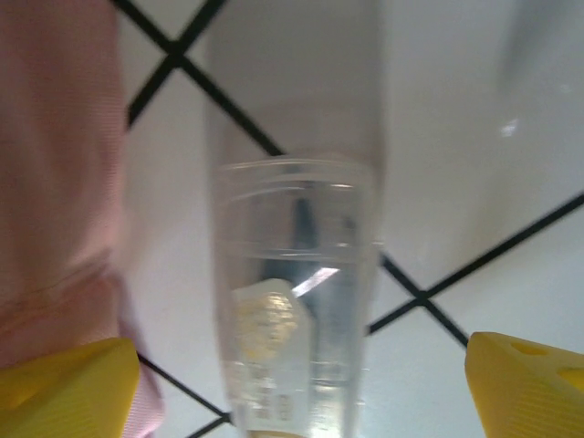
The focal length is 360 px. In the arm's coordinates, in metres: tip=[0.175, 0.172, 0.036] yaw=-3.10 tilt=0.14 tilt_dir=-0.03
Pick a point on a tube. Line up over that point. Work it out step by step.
Tube: at (297, 301)
Spot straight below the gripper: (306, 314)
Offset right in the image: about -0.003 m
Offset up in the image: about 0.004 m
Image right, in the arm's axes = (cos(yaw), sin(yaw)) = (cos(-3.10), sin(-3.10)) = (-0.999, -0.042)
Image up, in the arm's axes = (-sin(yaw), cos(yaw)) = (0.042, -0.999)
Move = offset right * image right + offset up * image up = -0.003 * (-0.999, -0.042) + 0.004 * (0.042, -0.999) = (0.003, -0.004) m
Goal = tip + move = (0.175, 0.172) + (0.003, -0.004) = (0.178, 0.168) m
Distance to move = sqrt(0.003^2 + (-0.004)^2) = 0.005 m
Already lined up (within 0.02 m)? 0.005 < 0.02, so yes
